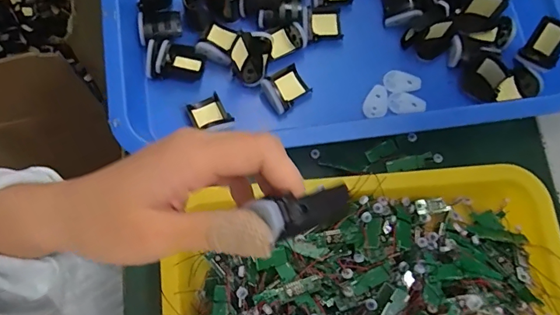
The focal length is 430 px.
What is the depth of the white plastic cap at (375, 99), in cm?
41.3
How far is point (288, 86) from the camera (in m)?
0.40
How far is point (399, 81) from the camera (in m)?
0.42
